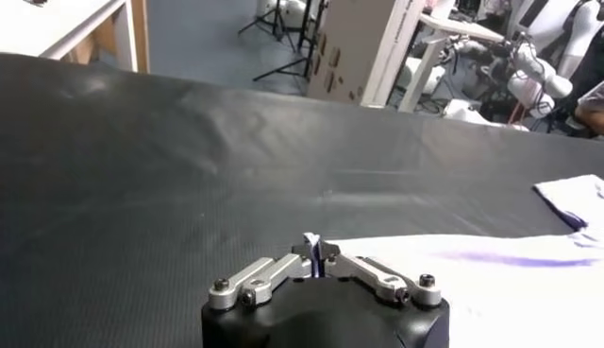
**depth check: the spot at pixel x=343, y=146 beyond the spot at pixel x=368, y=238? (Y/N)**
Y

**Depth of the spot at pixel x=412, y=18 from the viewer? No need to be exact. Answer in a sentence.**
From the viewpoint of this photo, the spot at pixel x=412, y=18 is 1054 mm away.

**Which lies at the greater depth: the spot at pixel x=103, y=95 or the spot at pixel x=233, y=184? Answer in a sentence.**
Comparing the spot at pixel x=103, y=95 with the spot at pixel x=233, y=184, the object at greater depth is the spot at pixel x=103, y=95.

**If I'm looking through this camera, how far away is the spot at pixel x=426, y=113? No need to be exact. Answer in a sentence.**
The spot at pixel x=426, y=113 sits 2521 mm from the camera.

